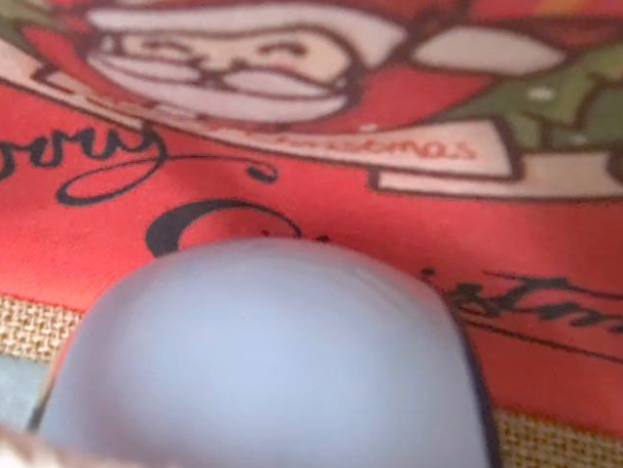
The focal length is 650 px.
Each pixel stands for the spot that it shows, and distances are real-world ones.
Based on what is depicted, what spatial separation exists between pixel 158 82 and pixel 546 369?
11.1 centimetres

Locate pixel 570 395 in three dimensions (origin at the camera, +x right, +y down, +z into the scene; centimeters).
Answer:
(5.5, 3.2, 16.6)

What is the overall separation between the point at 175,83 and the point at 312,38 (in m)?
0.02

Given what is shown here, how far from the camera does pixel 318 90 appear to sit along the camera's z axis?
0.271ft

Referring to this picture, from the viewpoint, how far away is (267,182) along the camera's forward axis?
0.361ft

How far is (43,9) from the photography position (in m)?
0.07

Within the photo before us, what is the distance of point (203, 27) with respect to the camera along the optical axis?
71mm

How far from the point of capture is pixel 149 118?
9.5 centimetres

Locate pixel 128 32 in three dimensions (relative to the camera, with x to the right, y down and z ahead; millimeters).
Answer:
(-22, -22, 73)

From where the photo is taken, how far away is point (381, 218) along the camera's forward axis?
4.52 inches

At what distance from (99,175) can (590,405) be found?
0.12 m

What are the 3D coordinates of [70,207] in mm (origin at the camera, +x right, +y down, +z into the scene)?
(-48, -5, 125)

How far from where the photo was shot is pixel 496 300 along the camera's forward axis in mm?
136

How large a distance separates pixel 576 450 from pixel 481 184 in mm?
98

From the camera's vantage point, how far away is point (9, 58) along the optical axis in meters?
0.08

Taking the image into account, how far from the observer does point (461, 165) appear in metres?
0.10

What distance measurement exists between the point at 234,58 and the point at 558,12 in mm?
34
